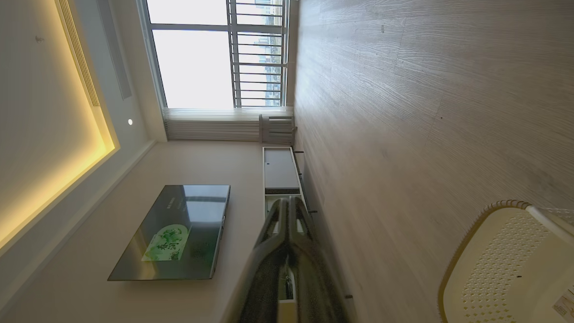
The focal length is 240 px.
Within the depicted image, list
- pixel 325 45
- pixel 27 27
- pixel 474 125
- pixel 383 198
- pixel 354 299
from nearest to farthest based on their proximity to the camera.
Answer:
pixel 474 125
pixel 383 198
pixel 354 299
pixel 325 45
pixel 27 27

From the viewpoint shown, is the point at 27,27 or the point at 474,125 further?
the point at 27,27

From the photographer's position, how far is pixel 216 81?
3982 millimetres

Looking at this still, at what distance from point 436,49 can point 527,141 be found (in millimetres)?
368

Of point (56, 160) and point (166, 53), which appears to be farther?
point (166, 53)

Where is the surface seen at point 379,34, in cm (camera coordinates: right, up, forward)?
(38.7, 53.0, 100.9)

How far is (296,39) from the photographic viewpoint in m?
3.45

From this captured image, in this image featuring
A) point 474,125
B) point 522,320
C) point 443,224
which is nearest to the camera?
point 522,320

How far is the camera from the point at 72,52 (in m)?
2.66

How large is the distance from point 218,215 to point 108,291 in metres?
0.94

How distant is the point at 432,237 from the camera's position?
28.26 inches

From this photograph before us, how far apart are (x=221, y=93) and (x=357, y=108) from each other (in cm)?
325.9

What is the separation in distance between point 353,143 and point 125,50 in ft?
12.09

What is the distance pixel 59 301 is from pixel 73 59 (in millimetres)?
2575

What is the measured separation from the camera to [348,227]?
57.67 inches

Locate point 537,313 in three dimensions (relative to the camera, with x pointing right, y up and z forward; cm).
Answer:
(44.5, -27.1, 40.1)

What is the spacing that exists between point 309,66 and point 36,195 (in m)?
2.80

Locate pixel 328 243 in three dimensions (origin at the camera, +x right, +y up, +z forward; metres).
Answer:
(0.332, -0.658, 1.915)

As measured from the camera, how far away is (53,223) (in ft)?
6.88

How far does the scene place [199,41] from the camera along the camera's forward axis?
3.74m

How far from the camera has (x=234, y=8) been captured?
3518 millimetres

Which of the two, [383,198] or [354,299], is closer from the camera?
[383,198]

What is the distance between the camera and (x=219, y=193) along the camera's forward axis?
2.50m
